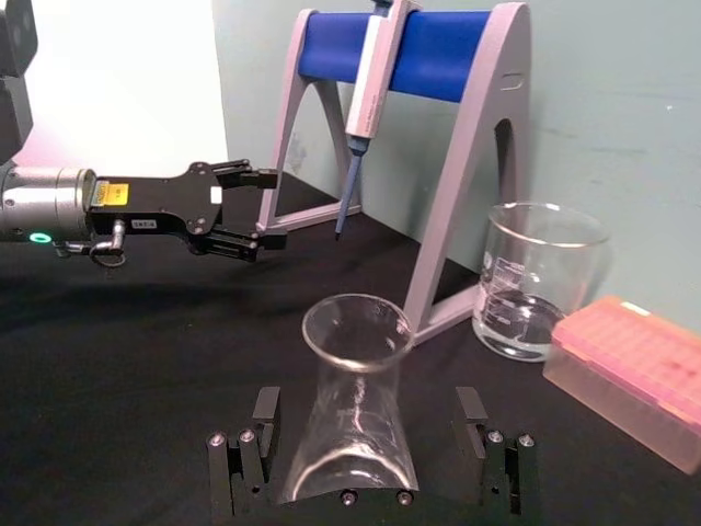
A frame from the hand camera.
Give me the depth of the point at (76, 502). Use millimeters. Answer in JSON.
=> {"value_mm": 253}
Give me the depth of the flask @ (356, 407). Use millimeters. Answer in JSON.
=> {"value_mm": 178}
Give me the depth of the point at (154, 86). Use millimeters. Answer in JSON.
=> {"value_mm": 950}
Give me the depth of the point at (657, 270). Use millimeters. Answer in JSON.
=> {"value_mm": 355}
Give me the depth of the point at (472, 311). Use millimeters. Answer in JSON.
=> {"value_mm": 429}
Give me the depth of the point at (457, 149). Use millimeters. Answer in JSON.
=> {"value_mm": 341}
